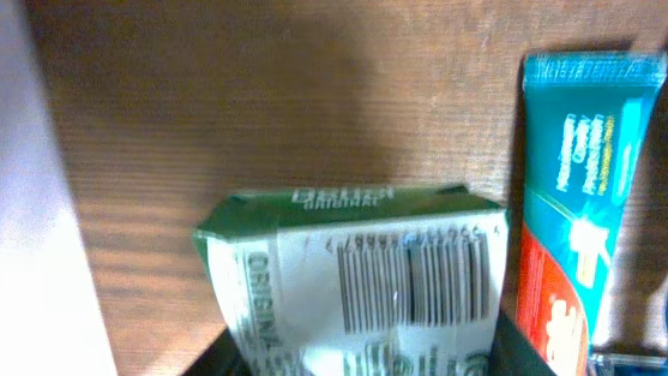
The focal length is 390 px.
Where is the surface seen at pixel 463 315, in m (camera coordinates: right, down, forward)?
(0.022, 0.021, 0.065)

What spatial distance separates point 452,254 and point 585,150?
0.071 m

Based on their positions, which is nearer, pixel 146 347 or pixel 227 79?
pixel 227 79

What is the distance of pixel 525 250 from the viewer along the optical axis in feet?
0.394

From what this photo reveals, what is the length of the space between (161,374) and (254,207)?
12.6 cm

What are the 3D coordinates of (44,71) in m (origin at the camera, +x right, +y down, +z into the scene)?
(-0.093, -0.037, 0.126)

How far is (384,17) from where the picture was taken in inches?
4.36

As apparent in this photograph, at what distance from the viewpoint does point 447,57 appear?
0.368 feet

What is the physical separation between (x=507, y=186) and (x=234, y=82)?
9.2 cm

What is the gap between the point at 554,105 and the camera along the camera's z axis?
108 mm

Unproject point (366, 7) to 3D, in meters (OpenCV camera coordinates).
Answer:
(0.009, -0.052, 0.111)

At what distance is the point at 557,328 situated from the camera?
0.116 m

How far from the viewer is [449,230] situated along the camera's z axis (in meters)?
0.061

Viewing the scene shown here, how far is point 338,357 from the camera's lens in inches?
2.71

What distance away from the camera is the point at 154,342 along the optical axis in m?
0.155

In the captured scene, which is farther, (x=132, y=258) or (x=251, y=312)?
(x=132, y=258)

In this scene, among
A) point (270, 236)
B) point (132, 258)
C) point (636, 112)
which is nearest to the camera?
point (270, 236)

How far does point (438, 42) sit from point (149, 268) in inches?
4.96

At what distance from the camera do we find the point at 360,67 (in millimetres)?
116

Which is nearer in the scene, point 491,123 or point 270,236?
point 270,236

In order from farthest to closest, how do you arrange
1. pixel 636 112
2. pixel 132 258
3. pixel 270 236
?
1. pixel 132 258
2. pixel 636 112
3. pixel 270 236

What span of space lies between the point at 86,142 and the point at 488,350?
0.135m
